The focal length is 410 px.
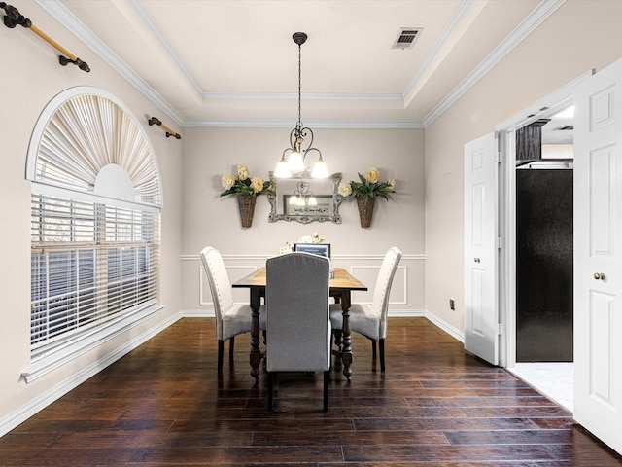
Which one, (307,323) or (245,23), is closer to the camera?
(307,323)

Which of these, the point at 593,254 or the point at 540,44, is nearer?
the point at 593,254

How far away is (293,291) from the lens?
247cm

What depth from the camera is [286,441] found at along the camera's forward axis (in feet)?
7.09

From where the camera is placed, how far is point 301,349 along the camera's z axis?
2539mm

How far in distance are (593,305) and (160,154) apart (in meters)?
4.25

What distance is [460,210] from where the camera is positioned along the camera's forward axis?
4.19m

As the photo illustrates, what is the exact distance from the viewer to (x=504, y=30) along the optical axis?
301 centimetres

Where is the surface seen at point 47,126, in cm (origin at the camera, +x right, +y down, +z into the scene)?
(-170, -68, 262)

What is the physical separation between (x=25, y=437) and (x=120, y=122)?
100 inches

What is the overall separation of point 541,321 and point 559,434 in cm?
140

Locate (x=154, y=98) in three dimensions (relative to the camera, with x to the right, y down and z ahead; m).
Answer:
(-1.67, -1.43, 4.34)

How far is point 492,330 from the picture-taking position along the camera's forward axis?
3.38 metres

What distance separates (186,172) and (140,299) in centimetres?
193

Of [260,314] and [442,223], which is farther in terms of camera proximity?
[442,223]

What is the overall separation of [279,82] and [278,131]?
3.25 ft

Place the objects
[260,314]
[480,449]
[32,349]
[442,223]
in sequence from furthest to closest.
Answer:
[442,223] > [260,314] > [32,349] > [480,449]

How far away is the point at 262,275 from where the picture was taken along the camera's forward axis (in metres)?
3.56

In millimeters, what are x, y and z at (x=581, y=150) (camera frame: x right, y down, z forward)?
(1525, -468, 2293)

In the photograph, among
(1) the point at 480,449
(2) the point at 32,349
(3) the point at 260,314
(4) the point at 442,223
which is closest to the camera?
(1) the point at 480,449

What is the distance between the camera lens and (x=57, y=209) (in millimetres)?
2771

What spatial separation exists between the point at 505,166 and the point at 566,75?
3.09 feet

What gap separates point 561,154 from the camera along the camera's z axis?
6.84m
